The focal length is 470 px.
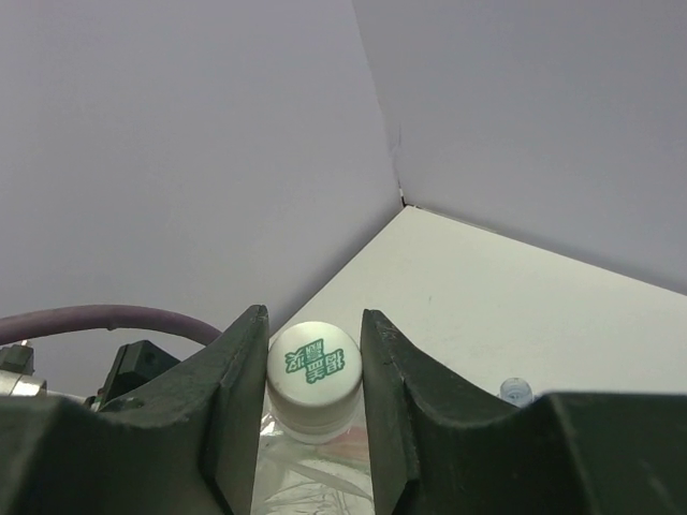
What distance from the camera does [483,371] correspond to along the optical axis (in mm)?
680

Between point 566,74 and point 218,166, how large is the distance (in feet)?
1.54

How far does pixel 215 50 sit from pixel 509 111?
41.5 centimetres

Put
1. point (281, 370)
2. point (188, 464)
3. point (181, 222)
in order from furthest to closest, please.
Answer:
1. point (181, 222)
2. point (281, 370)
3. point (188, 464)

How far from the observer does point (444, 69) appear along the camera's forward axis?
700mm

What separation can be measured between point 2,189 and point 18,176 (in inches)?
0.82

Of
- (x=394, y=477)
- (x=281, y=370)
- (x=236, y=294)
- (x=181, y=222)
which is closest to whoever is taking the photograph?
(x=394, y=477)

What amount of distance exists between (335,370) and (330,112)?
690mm

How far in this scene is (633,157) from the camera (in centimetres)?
60.3

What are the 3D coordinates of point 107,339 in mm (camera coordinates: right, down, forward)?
(-321, 112, 618)

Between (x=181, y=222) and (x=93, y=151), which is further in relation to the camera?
(x=181, y=222)

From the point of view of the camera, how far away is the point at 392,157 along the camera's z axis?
3.002 feet

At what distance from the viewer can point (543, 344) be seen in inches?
26.94

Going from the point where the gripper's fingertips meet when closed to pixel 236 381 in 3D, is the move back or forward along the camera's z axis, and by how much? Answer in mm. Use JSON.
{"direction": "back", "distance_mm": 57}

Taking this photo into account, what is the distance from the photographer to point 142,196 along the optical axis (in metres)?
0.59

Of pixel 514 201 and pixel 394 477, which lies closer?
pixel 394 477

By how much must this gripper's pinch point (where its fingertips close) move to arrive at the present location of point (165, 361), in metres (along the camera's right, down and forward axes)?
(-0.094, 0.043, 0.119)

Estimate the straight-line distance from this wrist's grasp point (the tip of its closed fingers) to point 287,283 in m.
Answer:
0.68

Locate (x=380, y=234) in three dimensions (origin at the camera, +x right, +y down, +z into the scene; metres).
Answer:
(0.074, -0.047, 0.951)

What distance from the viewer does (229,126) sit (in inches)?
25.26

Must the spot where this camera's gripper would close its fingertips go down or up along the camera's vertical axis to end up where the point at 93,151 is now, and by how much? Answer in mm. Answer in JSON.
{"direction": "up", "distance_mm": 141}

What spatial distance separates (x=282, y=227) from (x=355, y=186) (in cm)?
17.5

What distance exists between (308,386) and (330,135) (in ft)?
2.29

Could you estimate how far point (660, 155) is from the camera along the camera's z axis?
22.76 inches

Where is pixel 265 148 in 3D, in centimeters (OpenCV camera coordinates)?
(-11.8, -16.4, 69.8)

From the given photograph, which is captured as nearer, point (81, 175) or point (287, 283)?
point (81, 175)

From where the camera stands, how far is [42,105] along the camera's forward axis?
476 mm
